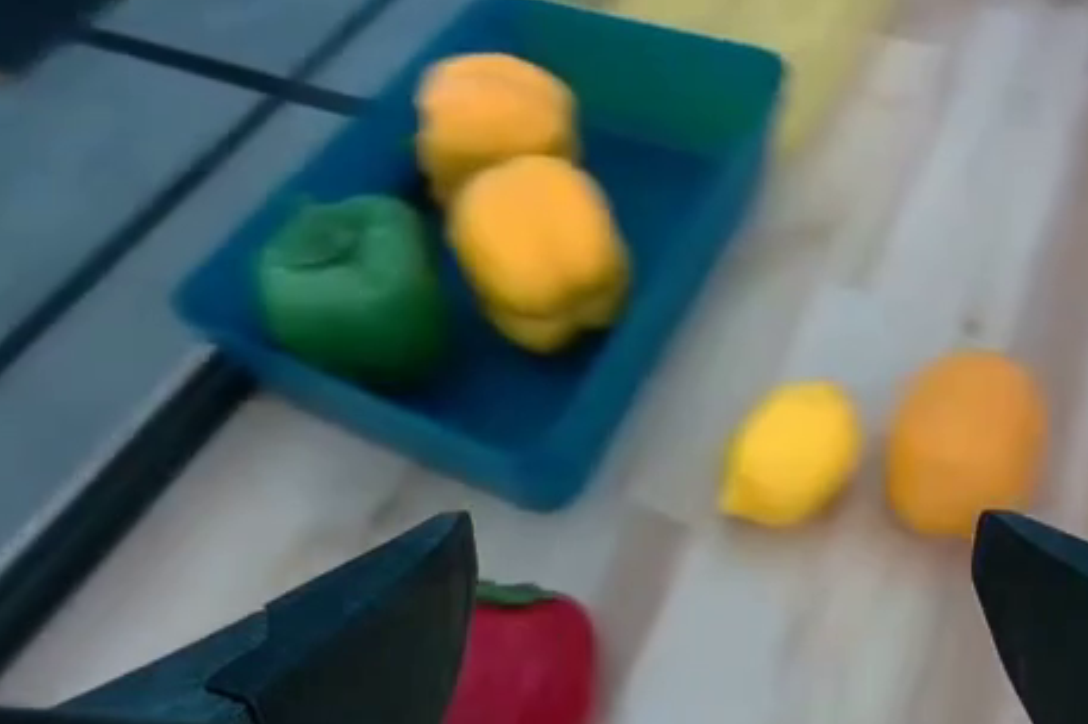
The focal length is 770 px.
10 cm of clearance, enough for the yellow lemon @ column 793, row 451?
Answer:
yes
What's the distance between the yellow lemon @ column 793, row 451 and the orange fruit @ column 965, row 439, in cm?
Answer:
About 6.2 cm.
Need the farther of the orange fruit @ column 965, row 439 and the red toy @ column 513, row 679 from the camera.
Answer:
The orange fruit is deeper.
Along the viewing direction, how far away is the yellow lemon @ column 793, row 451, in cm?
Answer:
Estimated at 28.9 cm.
